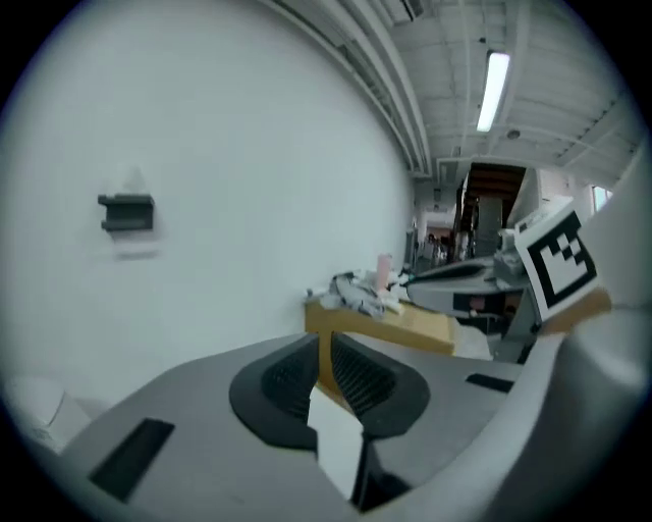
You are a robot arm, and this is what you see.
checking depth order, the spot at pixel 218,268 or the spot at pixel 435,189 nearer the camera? The spot at pixel 218,268
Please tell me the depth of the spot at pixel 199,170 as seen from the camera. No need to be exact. 43 cm
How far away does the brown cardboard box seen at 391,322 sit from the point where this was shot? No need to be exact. 63 cm
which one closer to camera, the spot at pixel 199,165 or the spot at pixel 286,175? The spot at pixel 199,165
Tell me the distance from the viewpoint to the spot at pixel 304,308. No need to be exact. 97 cm
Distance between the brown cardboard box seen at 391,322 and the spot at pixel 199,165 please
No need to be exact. 102 cm
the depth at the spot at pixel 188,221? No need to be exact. 44 cm
